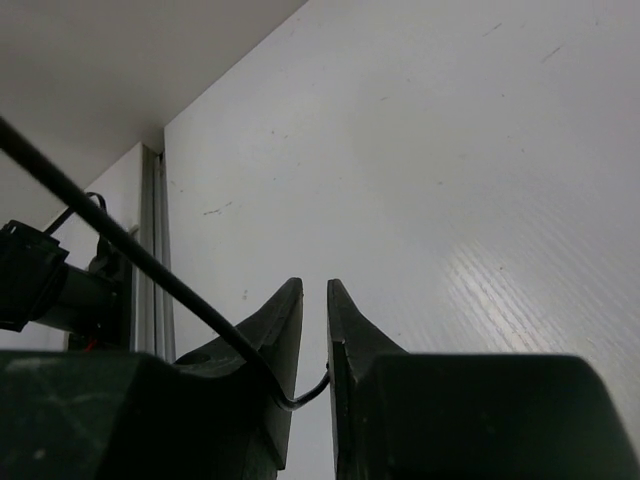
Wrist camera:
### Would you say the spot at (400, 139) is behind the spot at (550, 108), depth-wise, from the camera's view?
Yes.

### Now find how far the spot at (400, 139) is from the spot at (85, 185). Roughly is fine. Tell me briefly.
Somewhere around 0.56 m.

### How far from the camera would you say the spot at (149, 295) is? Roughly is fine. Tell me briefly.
Maybe 0.41 m.

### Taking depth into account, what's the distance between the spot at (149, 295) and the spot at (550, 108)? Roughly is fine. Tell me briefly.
~0.39 m

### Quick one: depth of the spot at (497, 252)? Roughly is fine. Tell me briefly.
I'd estimate 0.23 m.

